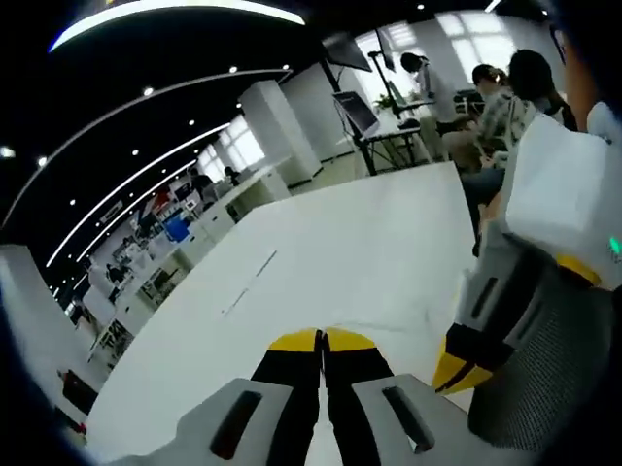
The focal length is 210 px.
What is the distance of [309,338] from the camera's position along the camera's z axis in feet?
0.297

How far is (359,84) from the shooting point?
3.586 meters

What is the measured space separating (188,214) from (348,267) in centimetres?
532.4

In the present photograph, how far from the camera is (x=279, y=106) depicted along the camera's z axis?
405.8 cm

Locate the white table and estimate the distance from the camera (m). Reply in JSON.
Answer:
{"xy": [322, 243], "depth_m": 0.593}

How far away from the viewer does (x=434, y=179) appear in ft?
1.907

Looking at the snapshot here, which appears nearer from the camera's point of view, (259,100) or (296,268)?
(296,268)

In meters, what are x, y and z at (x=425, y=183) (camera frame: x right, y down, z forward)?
(0.349, -0.160, 0.588)

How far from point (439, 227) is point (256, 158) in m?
5.590

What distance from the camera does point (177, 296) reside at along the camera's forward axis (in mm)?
781

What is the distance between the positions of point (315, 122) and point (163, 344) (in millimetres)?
5330

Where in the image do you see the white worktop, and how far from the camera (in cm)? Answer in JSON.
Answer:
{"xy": [322, 263], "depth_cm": 51.1}

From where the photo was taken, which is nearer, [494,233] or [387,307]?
[494,233]

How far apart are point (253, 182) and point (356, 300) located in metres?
3.106

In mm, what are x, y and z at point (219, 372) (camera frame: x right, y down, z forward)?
(-214, 303, 338)

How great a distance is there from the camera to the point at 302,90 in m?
4.330

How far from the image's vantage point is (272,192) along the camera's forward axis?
131.20 inches

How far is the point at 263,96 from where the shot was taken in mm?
3755

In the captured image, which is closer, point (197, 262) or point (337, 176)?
point (197, 262)
